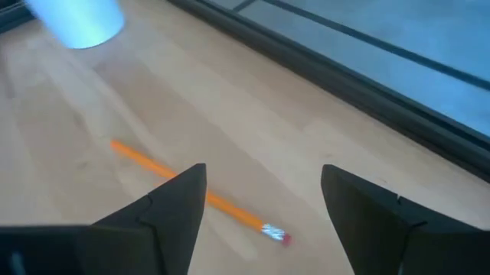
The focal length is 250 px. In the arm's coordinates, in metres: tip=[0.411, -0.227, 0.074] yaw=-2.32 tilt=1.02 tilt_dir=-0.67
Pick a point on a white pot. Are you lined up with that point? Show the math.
White pot: pixel (80, 18)
Going straight down, the gripper lands at: (275, 235)
Error right in the image ≈ -0.215 m
Error up in the image ≈ 0.244 m
Image right, in the arm's axes = (cos(yaw), sin(yaw)) = (cos(-2.32), sin(-2.32)) = (-0.681, -0.732)
Image up, in the arm's axes = (-sin(yaw), cos(yaw)) = (0.732, -0.681)
Move = error right · image right + error up · image up = -0.215 · (-0.681, -0.732) + 0.244 · (0.732, -0.681) = (0.325, -0.009) m
Goal = tip + move = (0.411, -0.227) + (0.325, -0.009) = (0.736, -0.236) m
Length of the move = √(0.325² + (-0.009)²) = 0.325 m
Lined up (within 0.02 m)? 0.325 ≥ 0.02, so no
